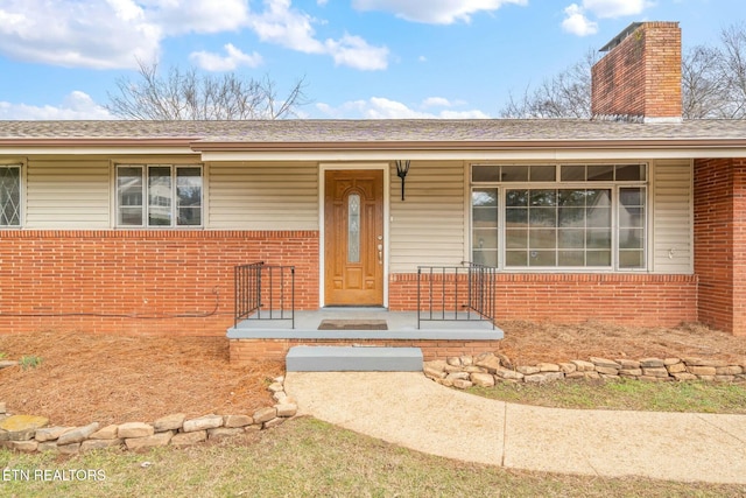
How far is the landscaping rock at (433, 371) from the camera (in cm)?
472.3
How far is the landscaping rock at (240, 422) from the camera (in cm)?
347.5
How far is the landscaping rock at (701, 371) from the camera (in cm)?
485.2
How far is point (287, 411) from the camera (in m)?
3.66
